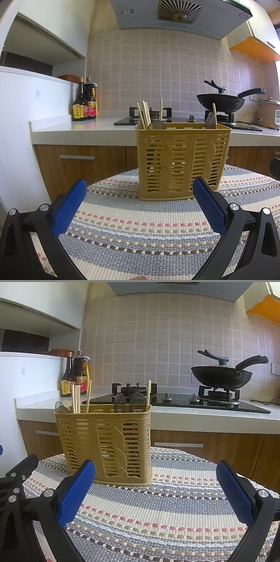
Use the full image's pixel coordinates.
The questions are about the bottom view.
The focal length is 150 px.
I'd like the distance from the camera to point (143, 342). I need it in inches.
35.3

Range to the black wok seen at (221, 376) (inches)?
20.6

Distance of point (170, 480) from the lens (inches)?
11.0

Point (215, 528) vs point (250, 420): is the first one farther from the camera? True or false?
False

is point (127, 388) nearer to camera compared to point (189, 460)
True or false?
False

